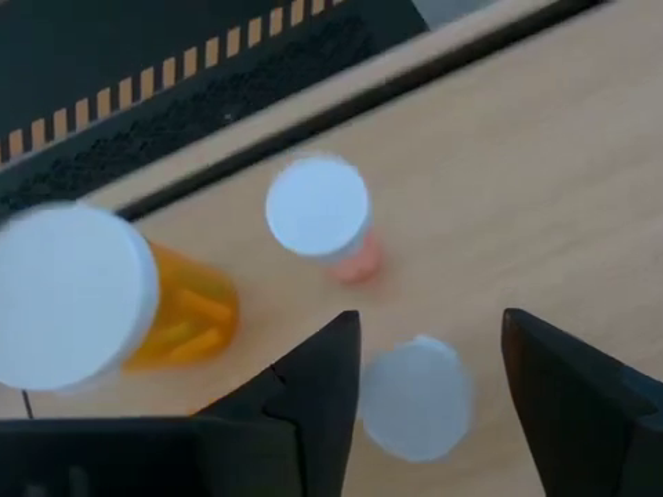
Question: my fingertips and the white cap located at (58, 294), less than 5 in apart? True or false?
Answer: True

